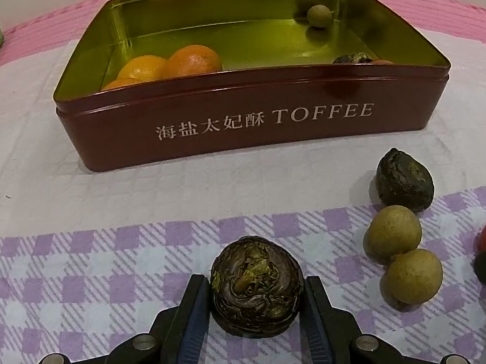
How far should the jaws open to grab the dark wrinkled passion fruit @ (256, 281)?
About 1.3 inches.
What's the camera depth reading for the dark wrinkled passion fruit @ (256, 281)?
About 4.2 inches.
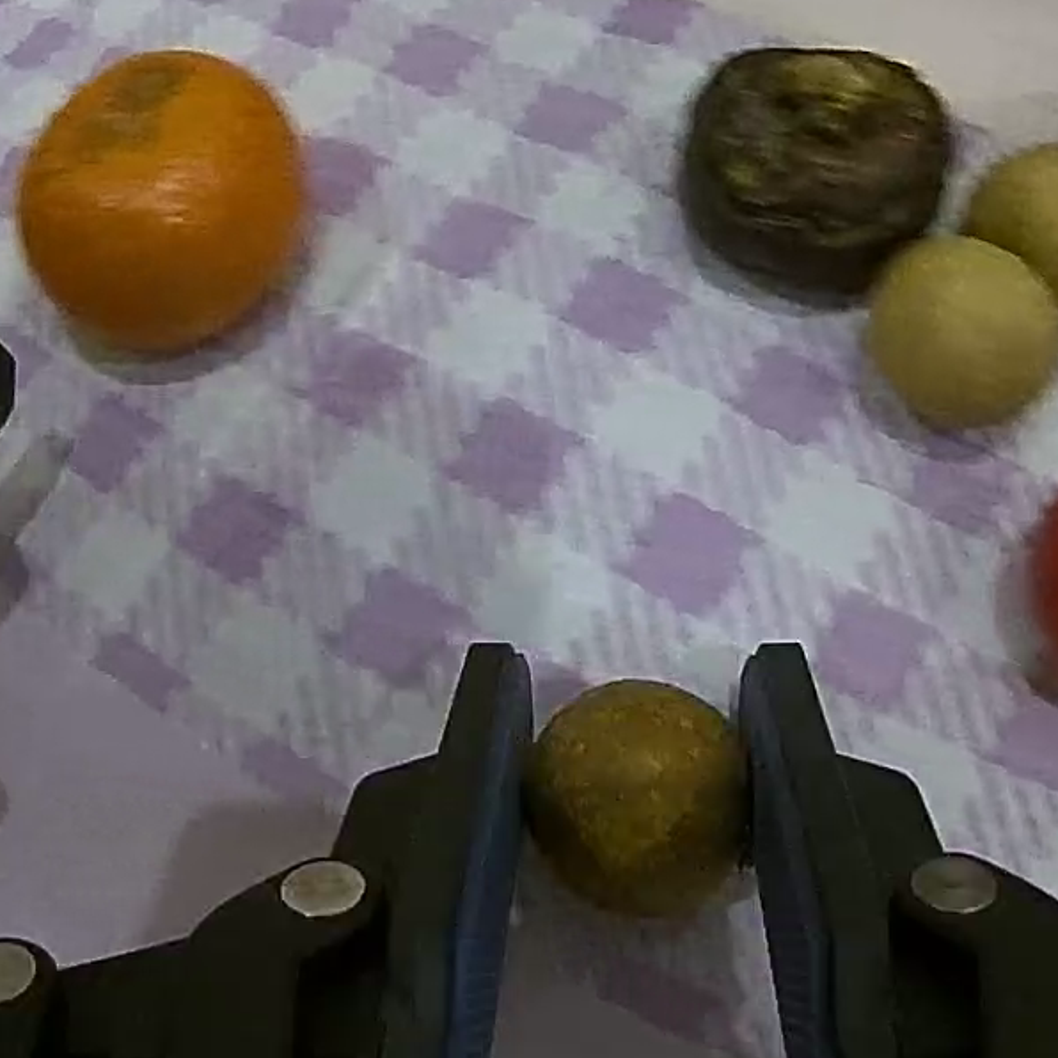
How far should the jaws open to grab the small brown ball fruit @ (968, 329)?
About 0.9 inches.
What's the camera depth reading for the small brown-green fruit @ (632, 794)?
About 4.0 inches.
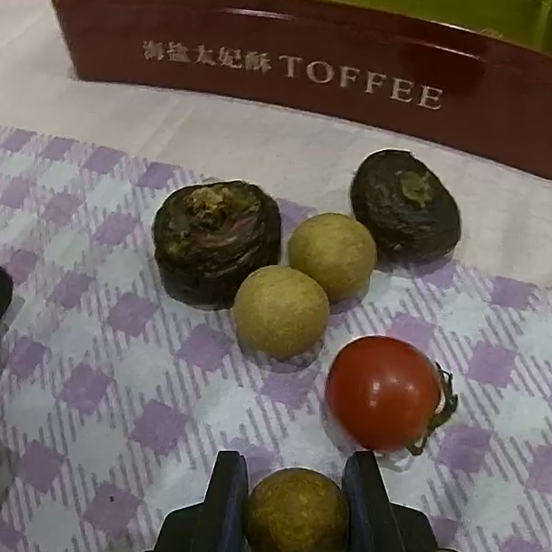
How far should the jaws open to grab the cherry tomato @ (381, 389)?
About 1.1 inches.
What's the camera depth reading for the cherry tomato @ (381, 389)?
About 4.5 inches.
